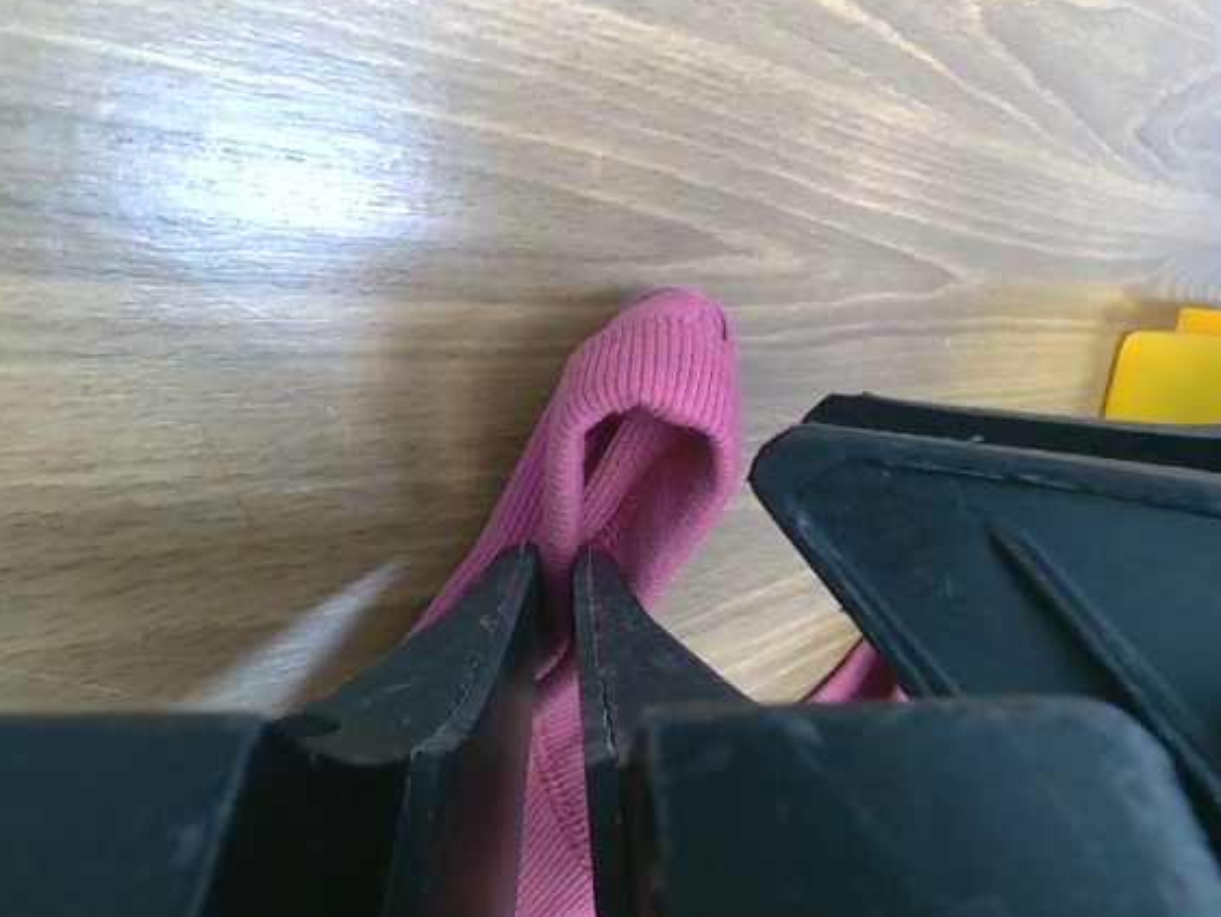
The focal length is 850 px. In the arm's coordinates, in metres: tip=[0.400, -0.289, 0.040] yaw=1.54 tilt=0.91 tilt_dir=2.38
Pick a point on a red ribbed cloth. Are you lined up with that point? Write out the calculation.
Red ribbed cloth: pixel (631, 463)
Spot straight below the gripper: (483, 531)
Gap right in the image ≈ 0.009 m
Gap up in the image ≈ 0.018 m
Image right, in the arm's axes = (cos(yaw), sin(yaw)) = (cos(1.54), sin(1.54)) = (0.031, 1.000)
Image up, in the arm's axes = (-sin(yaw), cos(yaw)) = (-1.000, 0.031)
Move = gap right * image right + gap up * image up = 0.009 * (0.031, 1.000) + 0.018 * (-1.000, 0.031) = (-0.018, 0.010) m
New position = tip + move = (0.400, -0.289) + (-0.018, 0.010) = (0.382, -0.279) m
Length of the move = sqrt((-0.018)^2 + 0.010^2) = 0.021 m
Lined up (within 0.02 m)? 0.021 >= 0.02, so no
